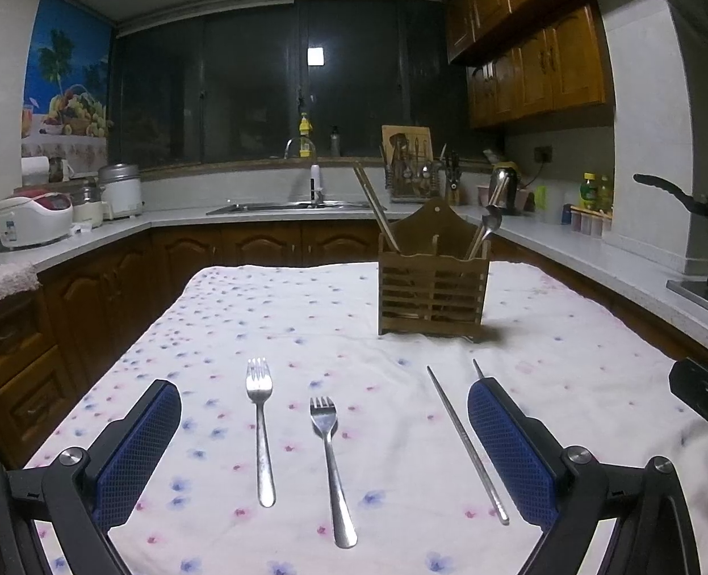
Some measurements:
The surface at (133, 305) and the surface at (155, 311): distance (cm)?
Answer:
They're about 18.4 cm apart.
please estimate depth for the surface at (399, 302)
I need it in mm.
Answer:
Estimated at 474 mm.
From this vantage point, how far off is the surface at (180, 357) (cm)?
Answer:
40.0 cm.
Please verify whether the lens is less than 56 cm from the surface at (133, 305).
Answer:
No
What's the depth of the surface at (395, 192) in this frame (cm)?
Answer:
Looks like 183.1 cm.
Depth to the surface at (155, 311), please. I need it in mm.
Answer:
The camera is 1443 mm from the surface at (155, 311).
